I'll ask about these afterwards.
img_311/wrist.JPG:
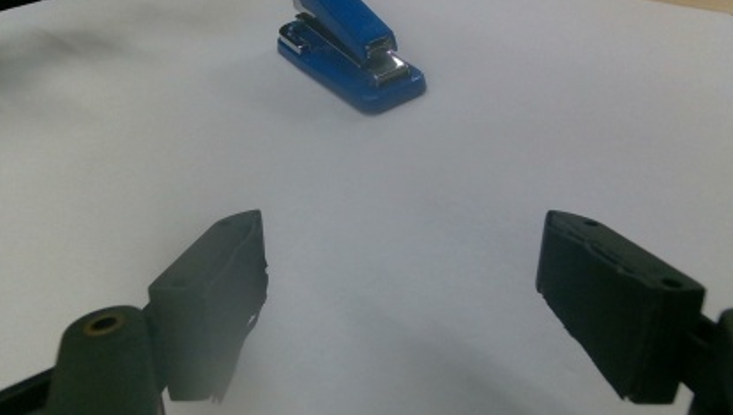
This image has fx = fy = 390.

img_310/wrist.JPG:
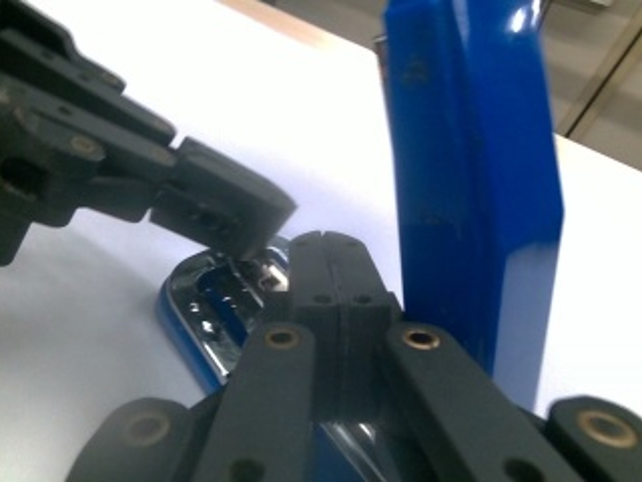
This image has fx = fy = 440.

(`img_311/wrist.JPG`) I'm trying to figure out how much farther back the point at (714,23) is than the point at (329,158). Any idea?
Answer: 7.1 centimeters
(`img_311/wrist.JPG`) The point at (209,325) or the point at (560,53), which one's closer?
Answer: the point at (209,325)
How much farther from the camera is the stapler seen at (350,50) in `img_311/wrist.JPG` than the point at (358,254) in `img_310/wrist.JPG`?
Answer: 15.1 centimeters
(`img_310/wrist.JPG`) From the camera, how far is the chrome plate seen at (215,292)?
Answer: 14.2 centimeters
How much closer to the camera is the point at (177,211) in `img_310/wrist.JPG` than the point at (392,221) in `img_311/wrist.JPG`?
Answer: 5.5 centimeters
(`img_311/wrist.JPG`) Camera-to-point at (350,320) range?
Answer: 14.5 centimeters
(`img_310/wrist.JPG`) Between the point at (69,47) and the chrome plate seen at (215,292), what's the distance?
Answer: 8.8 centimeters
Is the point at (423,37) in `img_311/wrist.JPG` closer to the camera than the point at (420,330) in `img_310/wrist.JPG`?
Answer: nope
